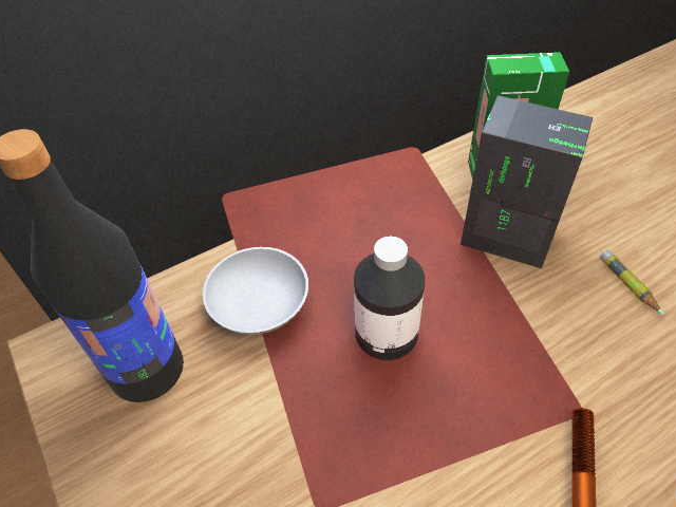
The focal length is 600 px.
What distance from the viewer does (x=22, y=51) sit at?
0.76 m

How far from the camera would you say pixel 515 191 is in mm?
626

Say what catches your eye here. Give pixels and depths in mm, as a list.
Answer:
- bottle (91, 277): 465 mm
- bowl (256, 290): 686 mm
- box (523, 179): 610 mm

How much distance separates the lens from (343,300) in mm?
678

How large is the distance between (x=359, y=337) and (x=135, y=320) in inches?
8.75

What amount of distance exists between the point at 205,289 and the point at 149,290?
0.12 m

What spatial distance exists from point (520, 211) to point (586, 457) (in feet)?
0.84

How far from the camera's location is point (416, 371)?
61.9cm

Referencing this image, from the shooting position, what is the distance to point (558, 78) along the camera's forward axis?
0.67 meters

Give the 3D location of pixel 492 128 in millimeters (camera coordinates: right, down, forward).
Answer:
(153, -123, 591)

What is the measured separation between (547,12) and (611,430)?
0.96m

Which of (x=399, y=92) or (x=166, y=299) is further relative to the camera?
(x=399, y=92)

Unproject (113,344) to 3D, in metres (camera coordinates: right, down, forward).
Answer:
(-0.192, 0.078, 0.526)

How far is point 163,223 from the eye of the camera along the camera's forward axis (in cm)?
107.5

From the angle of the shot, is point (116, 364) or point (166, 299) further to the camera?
point (166, 299)

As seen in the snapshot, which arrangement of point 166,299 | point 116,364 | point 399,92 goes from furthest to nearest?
point 399,92 → point 166,299 → point 116,364

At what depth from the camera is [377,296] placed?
0.55 m

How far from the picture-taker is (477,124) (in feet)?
2.44
